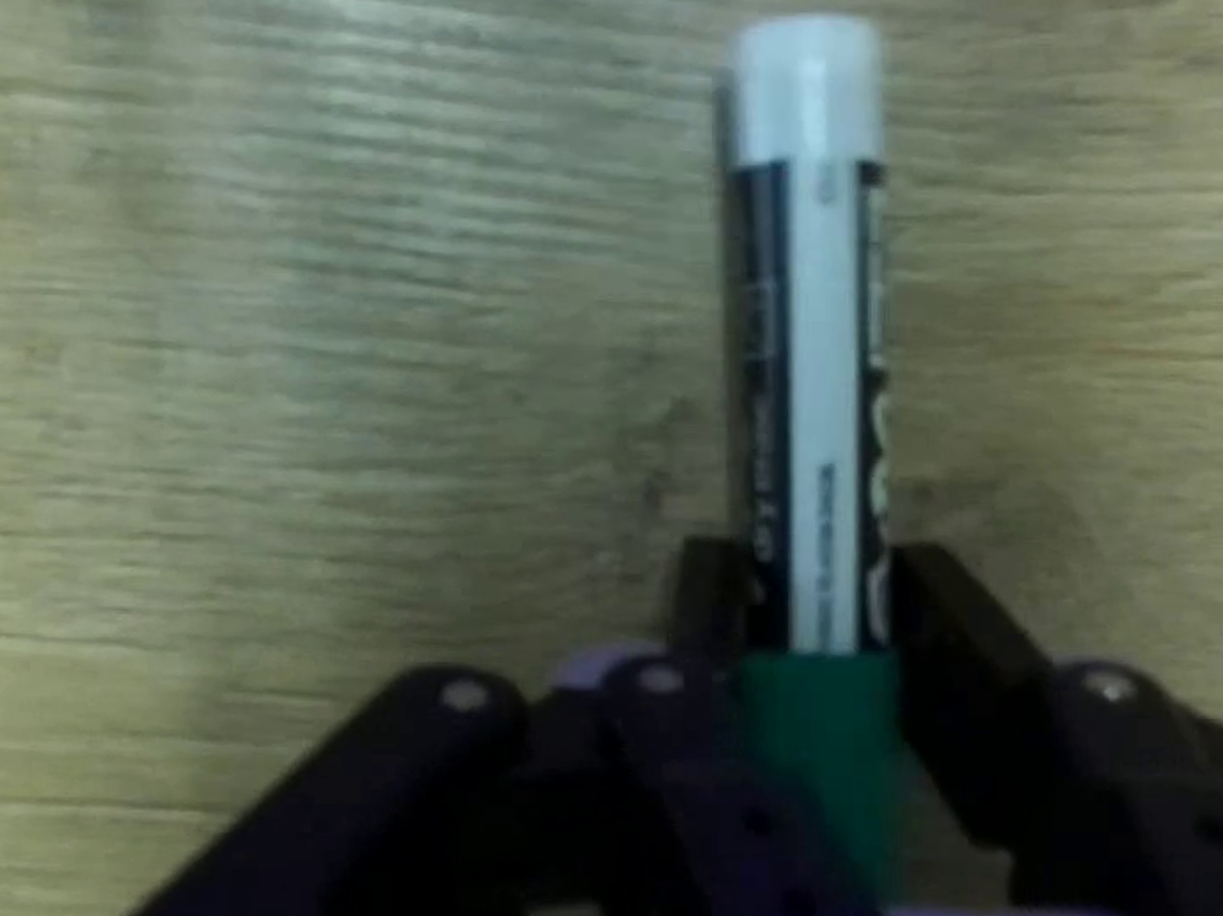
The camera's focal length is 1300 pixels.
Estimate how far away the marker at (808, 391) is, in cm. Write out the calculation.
True size: about 7.5 cm
Opposite edges: (804, 16), (812, 653)
Apparent size = sqrt((812 - 804)^2 + (653 - 16)^2) = 637 px
Distance = focal length * true size / apparent size = 1300 * 7.5 / 637 = 15.3 cm
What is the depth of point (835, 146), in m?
0.153
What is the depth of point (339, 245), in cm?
17.2
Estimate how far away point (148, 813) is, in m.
0.174
